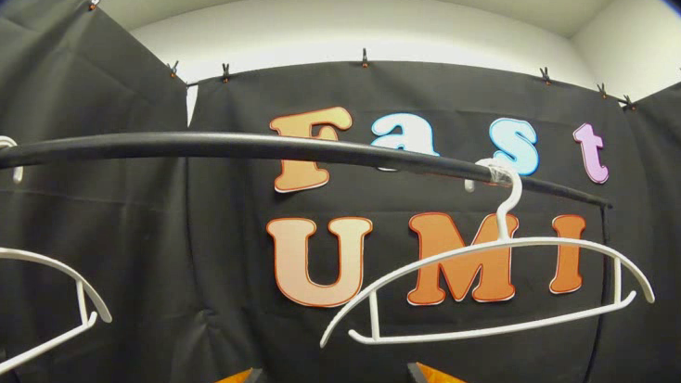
Input: What distance separates the black rail @ [260, 146] from the camera? Round it. Say it as you would aloud.
Output: twenty centimetres
Input: I'd like the distance from the camera to point [243, 48]. Round it. Say it as you would aloud.
Output: one hundred twenty-seven centimetres
Input: Measure how much further back point [425, 37] is relative to point [385, 167]. Round it. Say it as you would aloud.
Output: ninety-nine centimetres
Input: Roughly how much farther back than point [518, 145] is point [418, 44]? Round it. Say it as you would aloud.
Output: twenty-six centimetres
Input: From this vantage point, how far off is point [315, 96]? Round it. Say it as you would aloud.
Output: one hundred thirteen centimetres
